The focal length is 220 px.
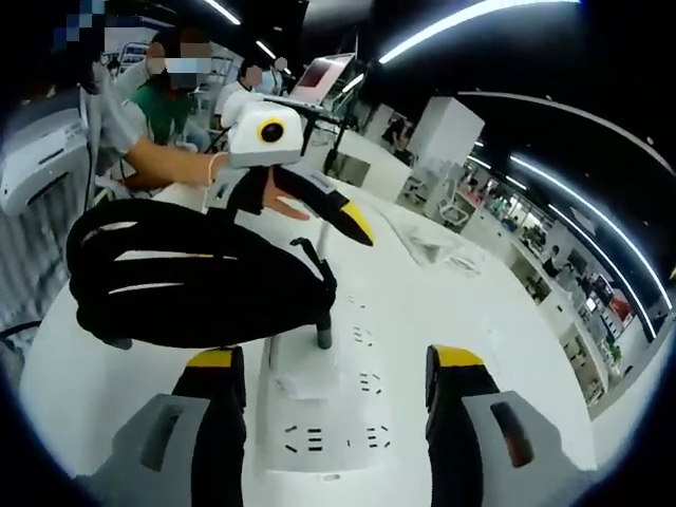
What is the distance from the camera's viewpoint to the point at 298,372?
0.321ft

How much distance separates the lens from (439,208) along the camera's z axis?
305.7 centimetres

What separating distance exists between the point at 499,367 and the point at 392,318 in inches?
8.58

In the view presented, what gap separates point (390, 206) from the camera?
64.1cm

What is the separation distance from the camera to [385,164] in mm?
2006

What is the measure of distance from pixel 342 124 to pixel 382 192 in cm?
89.7

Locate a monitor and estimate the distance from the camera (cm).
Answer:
[327,76], 62.4 cm

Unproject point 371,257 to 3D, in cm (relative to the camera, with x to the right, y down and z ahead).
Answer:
(5.7, 0.6, 36.1)

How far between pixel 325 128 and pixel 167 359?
2.04 metres

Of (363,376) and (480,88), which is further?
(480,88)

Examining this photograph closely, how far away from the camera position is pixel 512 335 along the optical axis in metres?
0.35

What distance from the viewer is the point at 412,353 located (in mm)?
228

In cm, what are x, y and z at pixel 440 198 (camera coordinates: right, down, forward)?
(171.2, -90.7, 329.5)

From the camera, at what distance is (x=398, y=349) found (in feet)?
0.74

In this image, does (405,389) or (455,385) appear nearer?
(455,385)

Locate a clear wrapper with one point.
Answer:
(428, 240)

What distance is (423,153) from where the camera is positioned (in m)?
4.20

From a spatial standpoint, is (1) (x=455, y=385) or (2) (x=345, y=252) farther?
(2) (x=345, y=252)
